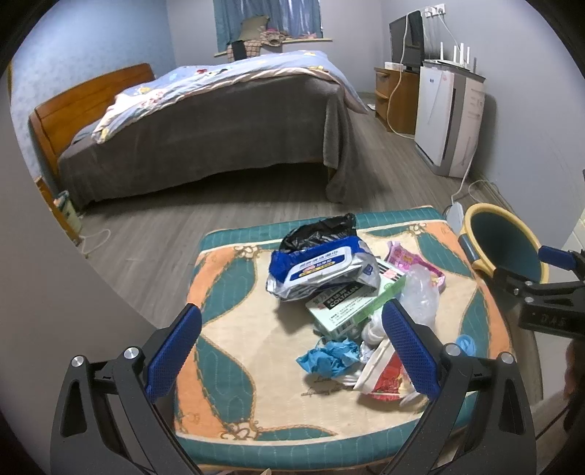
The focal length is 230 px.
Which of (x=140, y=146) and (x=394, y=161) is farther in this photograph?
(x=394, y=161)

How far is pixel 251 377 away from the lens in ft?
0.814

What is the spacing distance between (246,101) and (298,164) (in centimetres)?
48.1

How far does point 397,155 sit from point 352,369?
1239 mm

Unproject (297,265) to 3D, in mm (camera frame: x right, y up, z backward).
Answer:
(6, -35, -323)

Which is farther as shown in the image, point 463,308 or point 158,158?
point 158,158

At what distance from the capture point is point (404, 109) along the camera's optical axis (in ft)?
4.180

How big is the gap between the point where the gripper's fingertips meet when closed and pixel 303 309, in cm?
19.7

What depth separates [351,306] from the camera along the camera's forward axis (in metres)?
0.262

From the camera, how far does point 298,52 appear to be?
1496mm

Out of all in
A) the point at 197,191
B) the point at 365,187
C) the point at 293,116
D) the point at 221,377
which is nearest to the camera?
the point at 221,377

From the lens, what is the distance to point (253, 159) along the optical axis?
826mm

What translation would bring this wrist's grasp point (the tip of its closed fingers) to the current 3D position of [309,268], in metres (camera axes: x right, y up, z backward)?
(0.023, -0.001, -0.165)

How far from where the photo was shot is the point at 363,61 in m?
2.204

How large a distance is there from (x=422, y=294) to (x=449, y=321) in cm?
10.9

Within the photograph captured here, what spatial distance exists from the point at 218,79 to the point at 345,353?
93.3 centimetres

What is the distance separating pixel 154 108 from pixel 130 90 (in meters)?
1.395

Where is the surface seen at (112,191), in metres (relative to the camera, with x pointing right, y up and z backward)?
(-1.088, 0.303, -1.012)

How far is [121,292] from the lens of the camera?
643 millimetres

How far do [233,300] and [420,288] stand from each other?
267mm

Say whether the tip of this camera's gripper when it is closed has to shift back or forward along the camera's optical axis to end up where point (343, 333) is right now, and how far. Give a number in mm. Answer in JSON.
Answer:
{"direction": "forward", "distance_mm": 119}

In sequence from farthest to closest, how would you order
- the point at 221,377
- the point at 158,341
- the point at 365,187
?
the point at 365,187 > the point at 221,377 > the point at 158,341

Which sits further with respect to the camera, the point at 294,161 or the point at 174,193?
the point at 174,193

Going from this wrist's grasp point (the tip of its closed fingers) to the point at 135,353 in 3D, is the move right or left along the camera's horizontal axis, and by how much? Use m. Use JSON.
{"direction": "left", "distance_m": 0.059}

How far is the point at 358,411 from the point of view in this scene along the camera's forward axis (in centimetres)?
20.3

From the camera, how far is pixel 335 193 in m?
0.850

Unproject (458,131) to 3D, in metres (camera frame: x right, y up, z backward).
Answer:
(0.806, 0.536, -0.774)
